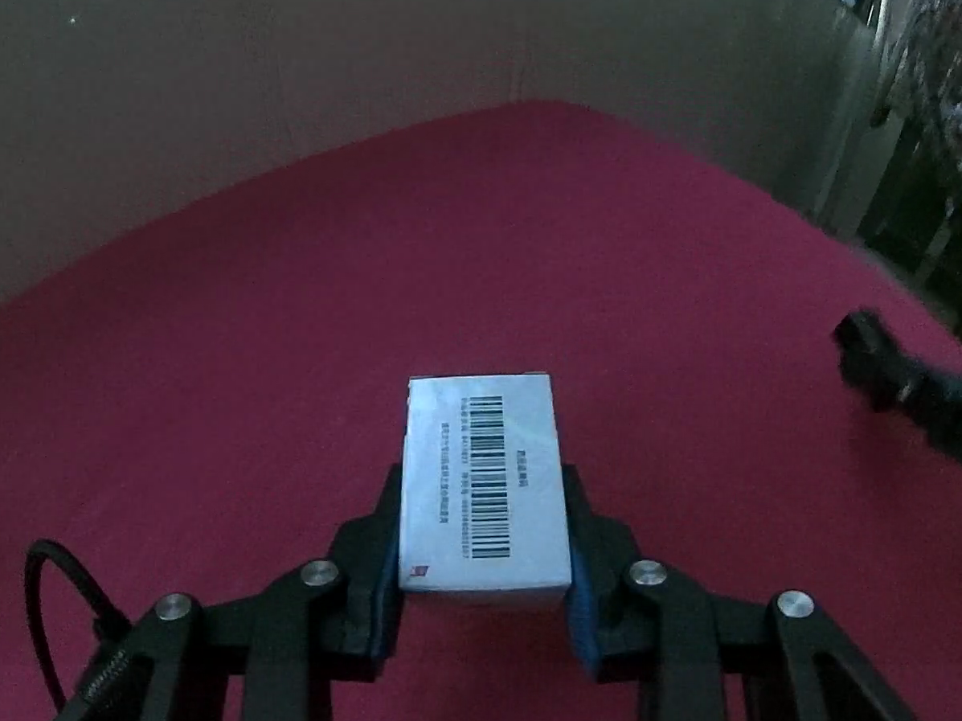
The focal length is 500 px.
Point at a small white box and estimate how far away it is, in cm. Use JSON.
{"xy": [481, 521], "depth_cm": 9.0}
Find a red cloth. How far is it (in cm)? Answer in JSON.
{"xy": [182, 409], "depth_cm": 16.8}
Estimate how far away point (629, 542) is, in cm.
8.6
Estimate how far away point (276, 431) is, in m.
0.166
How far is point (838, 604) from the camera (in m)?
0.125
